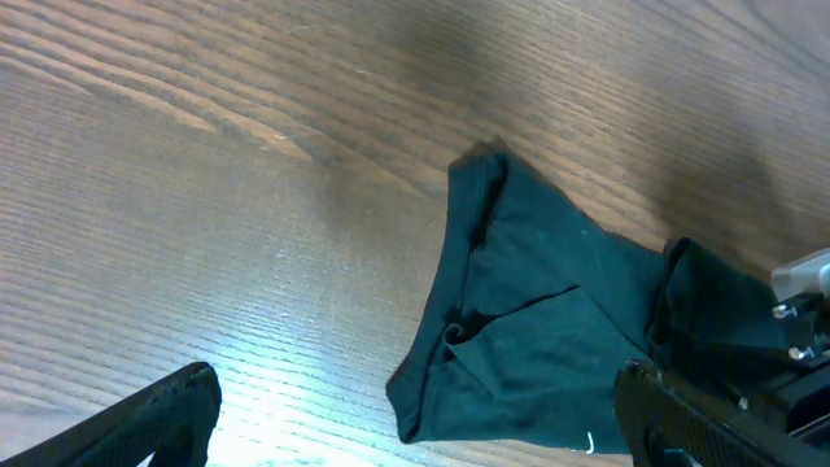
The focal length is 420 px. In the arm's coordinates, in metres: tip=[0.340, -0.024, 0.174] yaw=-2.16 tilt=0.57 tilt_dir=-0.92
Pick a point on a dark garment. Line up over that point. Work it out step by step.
Dark garment: pixel (558, 302)
Where the gripper would land: (358, 307)
Gap right in the picture ≈ 0.140 m
Gap up in the picture ≈ 0.002 m
Picture right, in the arm's axes = (cos(yaw), sin(yaw)) = (cos(-2.16), sin(-2.16)) = (-0.556, -0.831)
Picture up, in the arm's axes = (-sin(yaw), cos(yaw)) = (0.831, -0.556)
Move = gap right × picture right + gap up × picture up = 0.140 × (-0.556, -0.831) + 0.002 × (0.831, -0.556) = (-0.076, -0.117) m
Goal = tip + move = (0.340, -0.024) + (-0.076, -0.117) = (0.264, -0.141) m
Distance to move = √((-0.076)² + (-0.117)²) = 0.140 m
Lined up before moving (within 0.02 m)? 0.140 ≥ 0.02, so no
